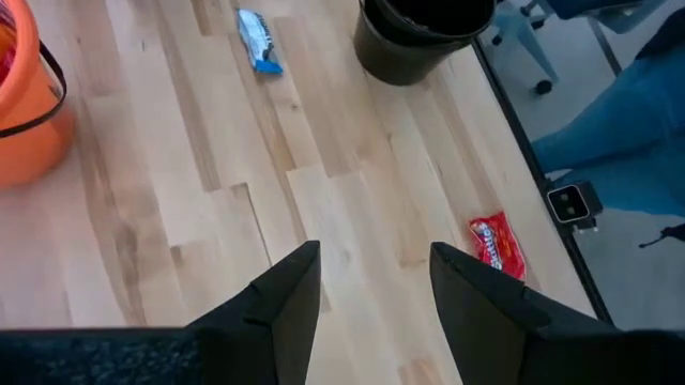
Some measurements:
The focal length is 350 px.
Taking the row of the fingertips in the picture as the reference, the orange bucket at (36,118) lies above it.
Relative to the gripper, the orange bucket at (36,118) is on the left.
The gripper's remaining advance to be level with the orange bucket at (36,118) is 14.4 centimeters.
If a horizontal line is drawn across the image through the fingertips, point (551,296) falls below it.
